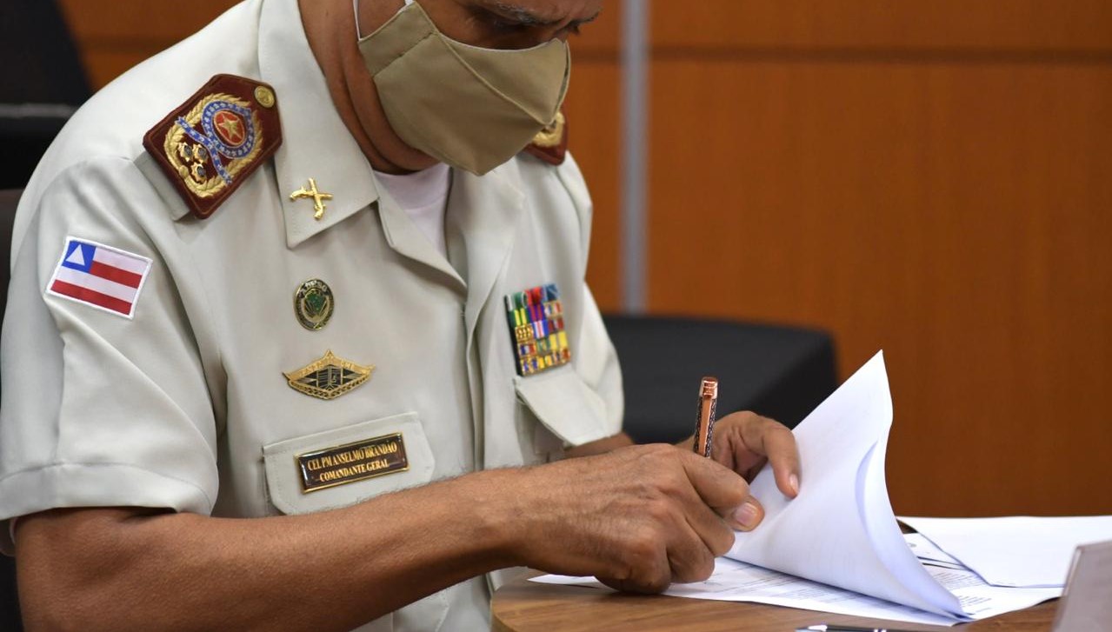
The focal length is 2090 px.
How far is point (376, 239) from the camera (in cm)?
155.1
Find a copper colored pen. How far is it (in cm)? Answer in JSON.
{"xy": [706, 415], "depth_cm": 141.0}
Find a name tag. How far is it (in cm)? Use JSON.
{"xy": [353, 462], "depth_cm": 150.3}
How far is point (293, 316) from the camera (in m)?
1.49
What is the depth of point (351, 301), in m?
1.52
